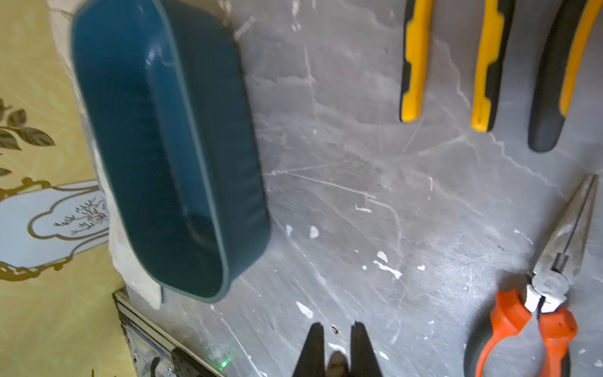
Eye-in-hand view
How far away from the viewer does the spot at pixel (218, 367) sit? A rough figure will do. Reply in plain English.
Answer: Looks like 42 centimeters.
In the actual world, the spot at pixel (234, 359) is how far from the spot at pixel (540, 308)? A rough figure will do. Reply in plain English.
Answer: ~38 centimeters
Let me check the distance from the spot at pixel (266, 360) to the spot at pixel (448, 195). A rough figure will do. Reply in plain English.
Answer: It comes to 30 centimeters.
